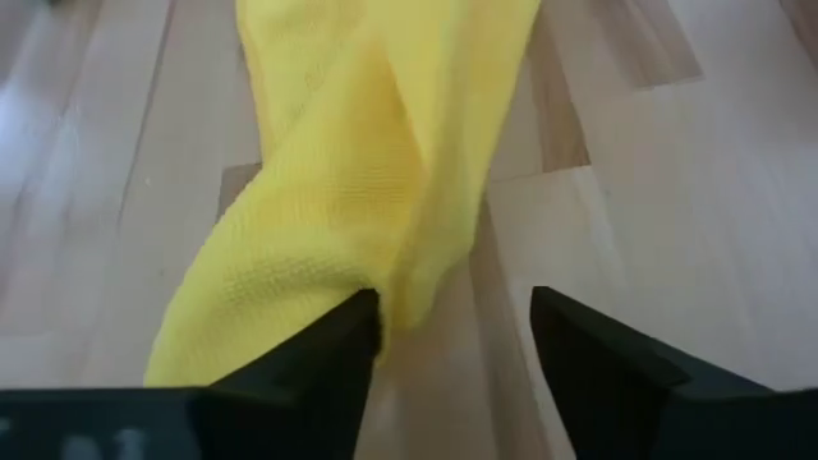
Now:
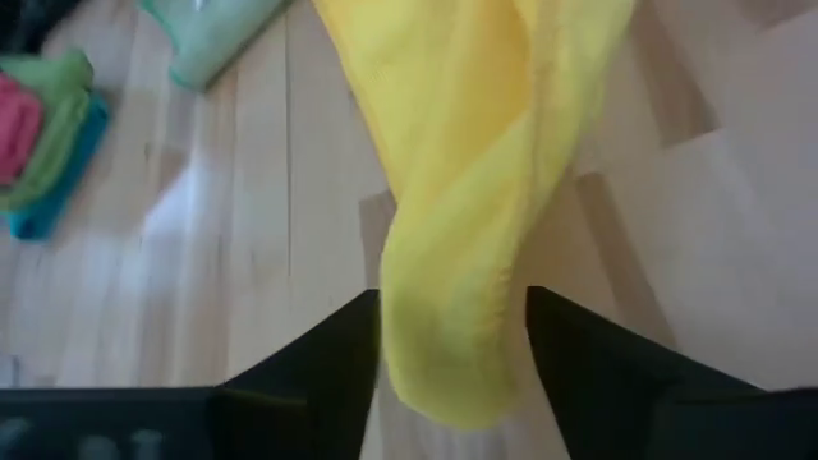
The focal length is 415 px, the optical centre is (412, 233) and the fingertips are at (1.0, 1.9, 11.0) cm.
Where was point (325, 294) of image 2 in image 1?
[155, 263]
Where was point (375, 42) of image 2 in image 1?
[279, 4]
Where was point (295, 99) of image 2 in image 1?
[173, 38]
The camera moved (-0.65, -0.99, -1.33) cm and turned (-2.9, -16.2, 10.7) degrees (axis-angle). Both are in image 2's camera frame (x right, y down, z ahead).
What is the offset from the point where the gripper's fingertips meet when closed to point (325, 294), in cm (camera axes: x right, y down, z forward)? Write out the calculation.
In image 1: (155, 263)
Lens distortion: small, but the point shifts too little to triangulate reliably
Depth: about 18.1 cm
Right of the camera = (x - centre x) * depth / focal length = (325 - 412) * 18.1 / 415 = -3.8 cm
Down from the camera = (y - centre y) * depth / focal length = (294 - 233) * 18.1 / 415 = 2.7 cm
From the fingertips = (right, down, depth) - fingertips = (-3.8, 2.7, 18.1) - (1.0, 1.9, 11.0) = (-4.8, 0.8, 7.1) cm
Between the fingers? no
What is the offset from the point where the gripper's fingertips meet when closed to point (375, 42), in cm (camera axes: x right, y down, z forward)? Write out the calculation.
In image 1: (279, 4)
Lens distortion: small
With the camera's turn undone = (279, 4) rotated by (2.9, 16.2, -10.7) degrees = (358, 8)
Disparity in y = 8 - 42 = -34 px
Pixels from centre = 8 - 233 = -225 px
Depth = (focal length * move down - pixels from centre * move ahead) / disparity = (415 * (-0.99) - (-225) * (-1.33)) / (-34) = (-410.85 - 299.25) / (-34) = -710.1 / (-34) = 20.9 cm
Right of the camera = (x - centre x) * depth / focal length = (375 - 412) * 20.9 / 415 = -1.9 cm
Down from the camera = (y - centre y) * depth / focal length = (42 - 233) * 20.9 / 415 = -9.6 cm
From the fingertips = (right, down, depth) - fingertips = (-1.9, -9.6, 20.9) - (1.0, 1.9, 11.0) = (-2.9, -11.5, 9.9) cm
Between the fingers? no
